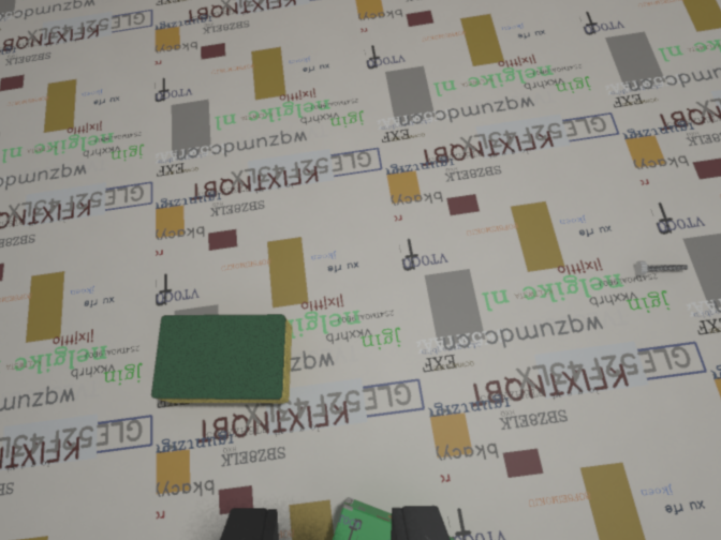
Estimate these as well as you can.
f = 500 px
what sideways move puts the gripper in line with the bolt at column 645, row 268, in cm? Leave out the unit. Use signs: + is right. +25.6
Horizontal and vertical move so the jaws point at the box at column 365, row 539, in cm? Leave out the unit. Count right and down as positive. (+2.0, +16.6)
Checking alignment with the sponge at column 223, row 359: does the arm go left or right? left
